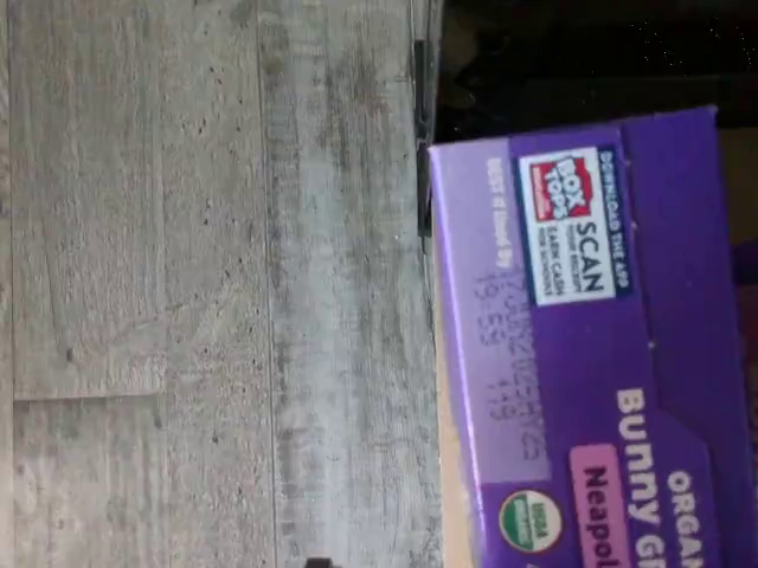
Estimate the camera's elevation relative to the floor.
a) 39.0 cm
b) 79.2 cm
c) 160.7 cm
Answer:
a
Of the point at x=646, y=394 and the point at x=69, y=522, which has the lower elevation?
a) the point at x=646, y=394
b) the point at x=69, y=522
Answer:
b
